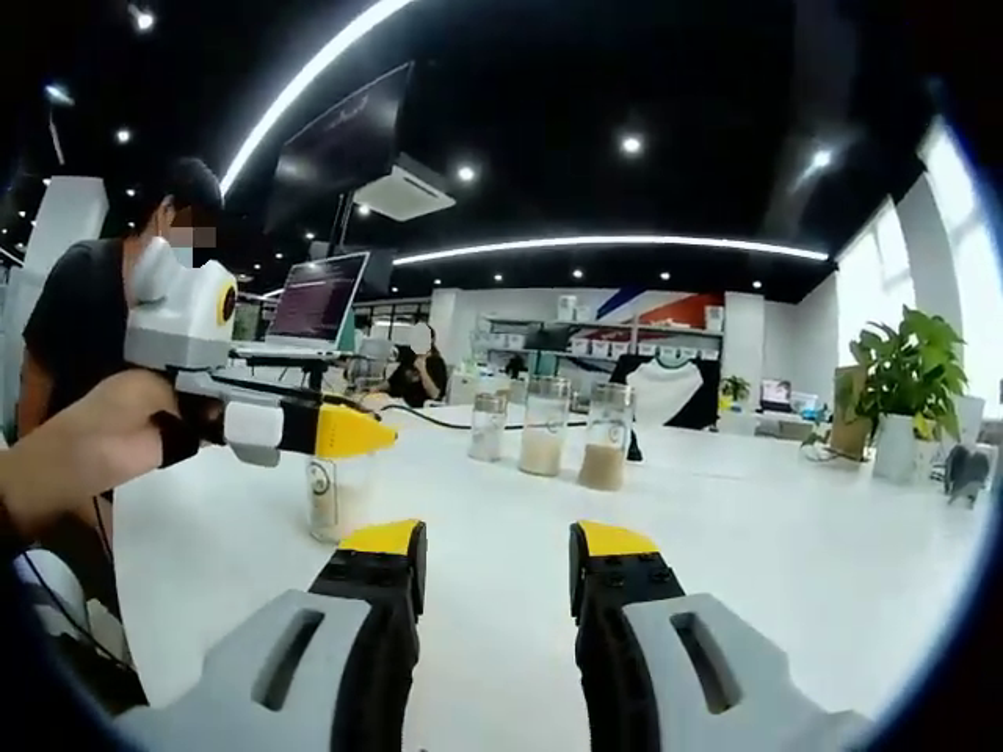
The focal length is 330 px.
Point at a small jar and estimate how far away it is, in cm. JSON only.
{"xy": [549, 392], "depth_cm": 39.0}
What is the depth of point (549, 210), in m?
3.674
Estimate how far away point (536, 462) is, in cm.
39.3
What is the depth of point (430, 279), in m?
5.650
